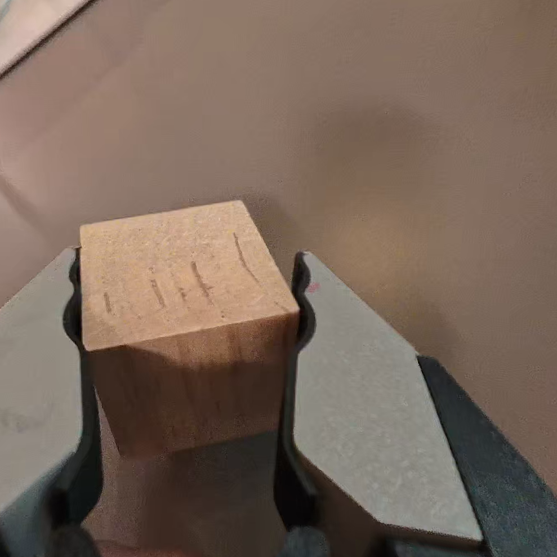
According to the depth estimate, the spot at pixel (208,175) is 21.0 cm from the camera.
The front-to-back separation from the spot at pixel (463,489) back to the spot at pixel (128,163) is 15.0 cm.
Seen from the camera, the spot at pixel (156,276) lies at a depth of 11.4 cm.
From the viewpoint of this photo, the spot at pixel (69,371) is 7.9 cm away.
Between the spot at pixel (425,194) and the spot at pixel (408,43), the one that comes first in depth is the spot at pixel (425,194).
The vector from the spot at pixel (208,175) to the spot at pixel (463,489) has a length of 17.1 cm.
